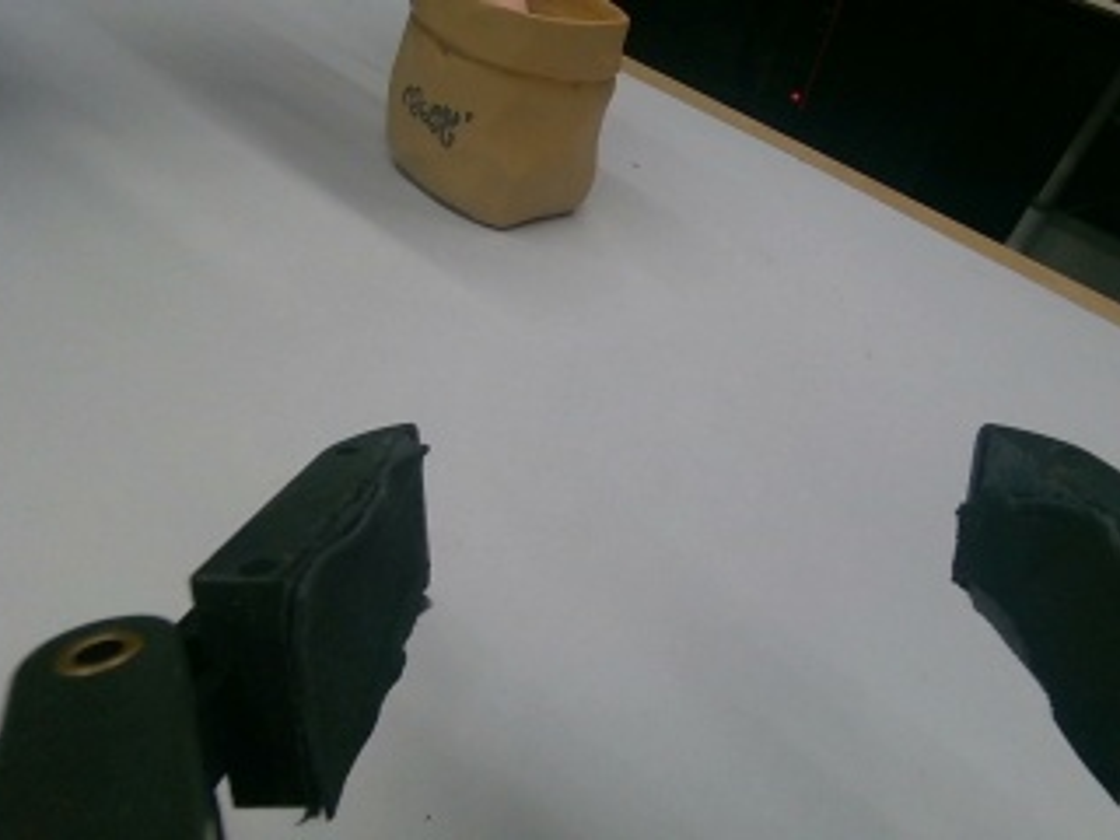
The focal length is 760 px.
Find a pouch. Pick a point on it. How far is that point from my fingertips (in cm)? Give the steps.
Where the fingertips would meet: at (692, 464), depth ≈ 11.2 cm
Pouch: at (498, 110), depth ≈ 25.9 cm
Ahead = object depth − fingertip depth = 25.9 − 11.2 = 14.7 cm
Right of the fingertips ≈ -5.4 cm
Down from the fingertips ≈ -11.2 cm
Straight-line distance = √(ahead² + right² + down²) = √(14.7² + (-5.4)² + (-11.2)²) = 19.3 cm
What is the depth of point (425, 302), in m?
0.240
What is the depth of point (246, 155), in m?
0.283
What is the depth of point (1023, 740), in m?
0.170
